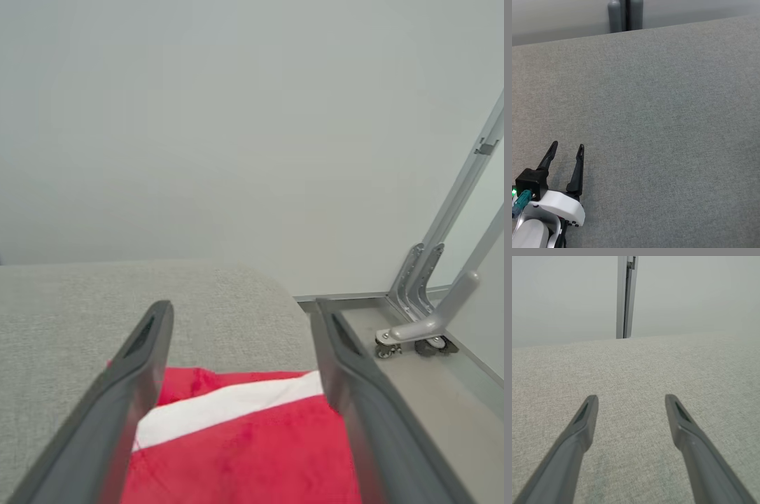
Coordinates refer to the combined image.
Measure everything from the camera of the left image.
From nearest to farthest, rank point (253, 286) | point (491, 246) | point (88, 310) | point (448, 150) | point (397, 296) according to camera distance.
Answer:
point (88, 310), point (253, 286), point (491, 246), point (448, 150), point (397, 296)

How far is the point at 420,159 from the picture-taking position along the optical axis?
25.83 inches

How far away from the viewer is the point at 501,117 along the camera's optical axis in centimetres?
61.0

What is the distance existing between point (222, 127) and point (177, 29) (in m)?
0.15

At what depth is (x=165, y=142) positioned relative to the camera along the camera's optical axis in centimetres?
58.1

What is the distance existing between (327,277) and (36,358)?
24.51 inches

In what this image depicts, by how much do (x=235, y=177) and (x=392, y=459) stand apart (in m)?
0.60

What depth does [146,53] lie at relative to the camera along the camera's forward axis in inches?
20.30

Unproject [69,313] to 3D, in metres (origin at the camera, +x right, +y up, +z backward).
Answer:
(-0.172, -0.058, -0.313)

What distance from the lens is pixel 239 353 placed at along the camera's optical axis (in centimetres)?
29.9

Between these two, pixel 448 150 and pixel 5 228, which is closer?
pixel 5 228

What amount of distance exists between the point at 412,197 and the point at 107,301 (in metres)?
0.60

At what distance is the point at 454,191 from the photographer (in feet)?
2.28

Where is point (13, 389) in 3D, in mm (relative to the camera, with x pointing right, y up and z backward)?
(-172, -99, -230)

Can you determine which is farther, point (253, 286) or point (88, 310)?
point (253, 286)

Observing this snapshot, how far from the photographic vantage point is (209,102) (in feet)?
1.86

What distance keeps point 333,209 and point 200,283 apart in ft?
1.28

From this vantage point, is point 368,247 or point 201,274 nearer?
point 201,274

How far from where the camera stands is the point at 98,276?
0.38 m

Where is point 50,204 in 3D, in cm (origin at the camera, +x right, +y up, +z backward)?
(-34.1, 8.1, -57.3)

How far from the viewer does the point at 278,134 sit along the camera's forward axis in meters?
0.60

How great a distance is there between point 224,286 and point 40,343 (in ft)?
0.63

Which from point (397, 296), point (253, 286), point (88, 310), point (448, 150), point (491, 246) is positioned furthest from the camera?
point (397, 296)
